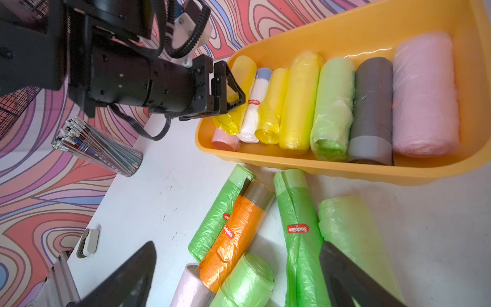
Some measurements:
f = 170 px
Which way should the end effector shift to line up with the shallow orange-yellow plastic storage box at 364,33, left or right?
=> right
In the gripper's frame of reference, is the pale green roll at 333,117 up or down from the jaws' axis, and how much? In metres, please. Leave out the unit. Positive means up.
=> 0.03
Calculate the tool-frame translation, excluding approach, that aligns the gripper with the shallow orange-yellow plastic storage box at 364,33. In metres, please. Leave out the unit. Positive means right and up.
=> [0.20, 0.13]
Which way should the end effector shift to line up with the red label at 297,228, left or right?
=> right
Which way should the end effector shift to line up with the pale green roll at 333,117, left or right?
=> right
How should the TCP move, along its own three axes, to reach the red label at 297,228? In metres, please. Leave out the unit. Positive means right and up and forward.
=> [0.07, -0.08, 0.08]
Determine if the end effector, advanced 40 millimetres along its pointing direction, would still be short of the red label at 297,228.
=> Yes
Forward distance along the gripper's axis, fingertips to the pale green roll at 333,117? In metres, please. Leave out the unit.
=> 0.15
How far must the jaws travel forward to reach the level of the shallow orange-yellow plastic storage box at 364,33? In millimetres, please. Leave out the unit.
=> 267
